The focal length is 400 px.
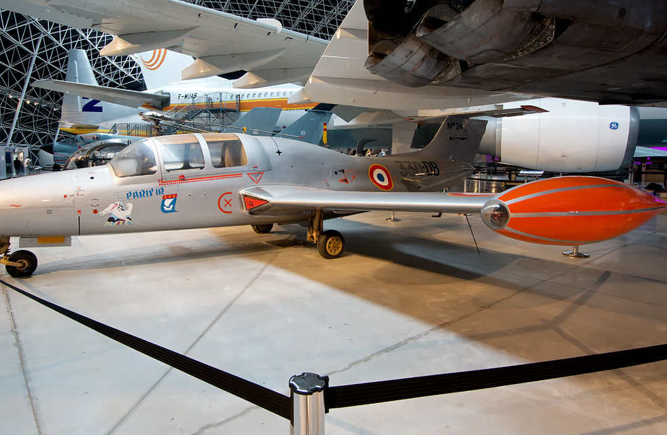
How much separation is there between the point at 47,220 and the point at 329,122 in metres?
12.7

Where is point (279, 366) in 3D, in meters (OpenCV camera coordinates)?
(-0.45, 1.20, 3.24)

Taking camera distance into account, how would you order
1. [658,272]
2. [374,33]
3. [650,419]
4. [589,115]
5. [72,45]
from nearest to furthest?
1. [650,419]
2. [374,33]
3. [658,272]
4. [589,115]
5. [72,45]

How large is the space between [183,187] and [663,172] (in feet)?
57.7

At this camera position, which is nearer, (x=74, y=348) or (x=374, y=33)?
(x=74, y=348)

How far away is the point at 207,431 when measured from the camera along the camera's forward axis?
2.47m

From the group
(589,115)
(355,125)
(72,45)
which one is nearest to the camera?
(589,115)

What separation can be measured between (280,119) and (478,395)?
1897 centimetres

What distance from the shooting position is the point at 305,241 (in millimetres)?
7922

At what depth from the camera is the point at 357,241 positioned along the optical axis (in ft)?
26.0

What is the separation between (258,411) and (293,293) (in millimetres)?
2265

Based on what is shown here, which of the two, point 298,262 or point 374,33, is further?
point 298,262

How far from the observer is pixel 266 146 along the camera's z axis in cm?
702

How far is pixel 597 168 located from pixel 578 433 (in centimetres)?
969

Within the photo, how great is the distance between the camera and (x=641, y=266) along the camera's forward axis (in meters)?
6.49

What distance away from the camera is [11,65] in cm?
4056

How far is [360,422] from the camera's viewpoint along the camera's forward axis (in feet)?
8.67

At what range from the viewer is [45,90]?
1870 inches

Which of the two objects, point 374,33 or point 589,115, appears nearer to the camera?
point 374,33

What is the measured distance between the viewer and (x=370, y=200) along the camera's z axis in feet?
17.8

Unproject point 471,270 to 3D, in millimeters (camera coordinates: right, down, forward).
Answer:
(2043, 783, 6141)

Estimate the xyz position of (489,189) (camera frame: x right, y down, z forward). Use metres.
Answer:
(6.41, -1.17, 16.96)

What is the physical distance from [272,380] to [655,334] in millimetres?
3663
